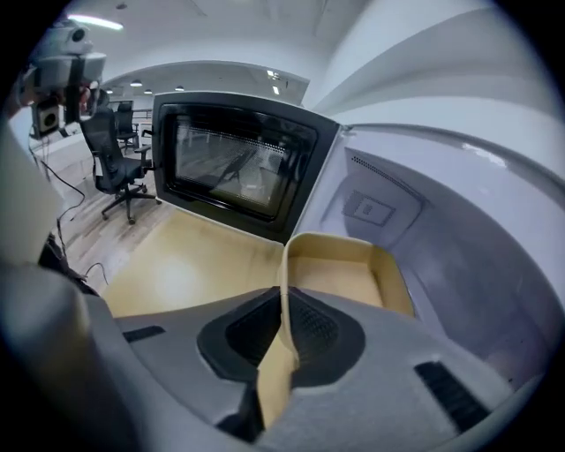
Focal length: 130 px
Query: How far from the camera would you say the pale yellow food container near column 348, row 278 is?
a) 30.1 centimeters
b) 14.6 centimeters
Result: b
Query: How far is the black-framed door near column 234, row 164 from me, looking through this camera?
a) 21.9 centimeters
b) 13.3 centimeters
Result: a
Query: depth check: the spot at column 192, row 259 vs the spot at column 329, row 264, which is farther
a) the spot at column 192, row 259
b) the spot at column 329, row 264
Result: a
